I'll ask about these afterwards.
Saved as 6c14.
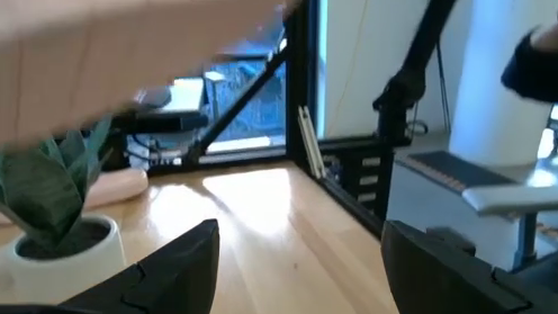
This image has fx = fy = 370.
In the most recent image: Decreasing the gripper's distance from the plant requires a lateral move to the left.
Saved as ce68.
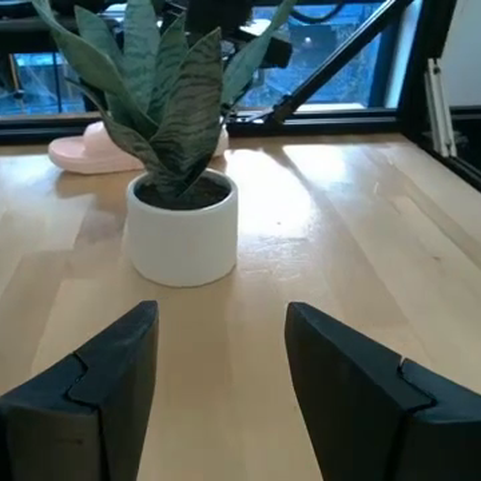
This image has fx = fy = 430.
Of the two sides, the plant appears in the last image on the left.
